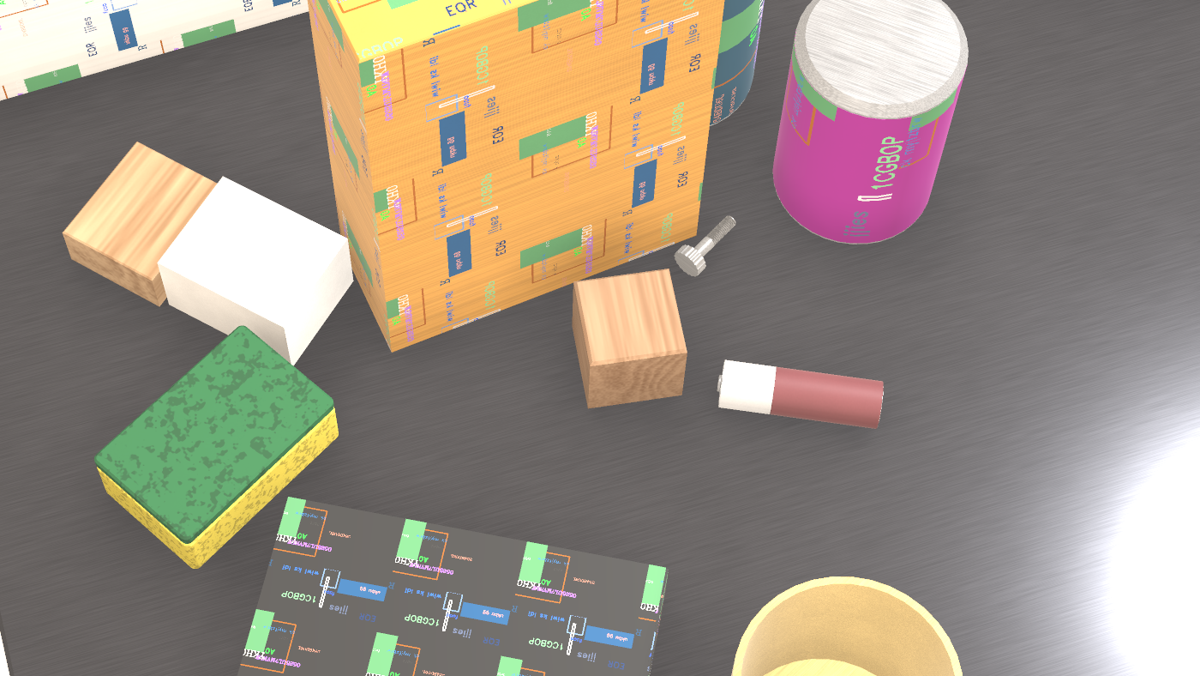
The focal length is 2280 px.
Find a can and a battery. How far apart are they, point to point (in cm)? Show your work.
Can: pixel (867, 115), depth ≈ 95.3 cm
Battery: pixel (801, 394), depth ≈ 98.6 cm
Gap in the image plane ≈ 12.0 cm
Depth gap = 98.6 − 95.3 = 3.3 cm
Distance = √(gap in the image plane² + depth gap²) = √(12.0² + 3.3²) = 12.4 cm
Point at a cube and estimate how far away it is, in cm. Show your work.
Pixel: (628, 338)
Edges: (620, 275), (638, 400)
Apparent size = √((638 − 620)² + (400 − 275)²) = 126 px
True size ≈ 5.6 cm
Depth = focal length × true size ÷ apparent size = 2280 × 5.6 ÷ 126 = 101.3 cm
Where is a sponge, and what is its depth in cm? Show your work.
Pixel: (218, 446)
Edges: (138, 520), (296, 369)
Apparent size = √((296 − 138)² + (520 − 369)²) = 219 px
True size ≈ 9.1 cm
Depth = focal length × true size ÷ apparent size = 2280 × 9.1 ÷ 219 = 94.7 cm
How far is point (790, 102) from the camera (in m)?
0.993
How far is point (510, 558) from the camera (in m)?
0.933
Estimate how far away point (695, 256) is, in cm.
102.5
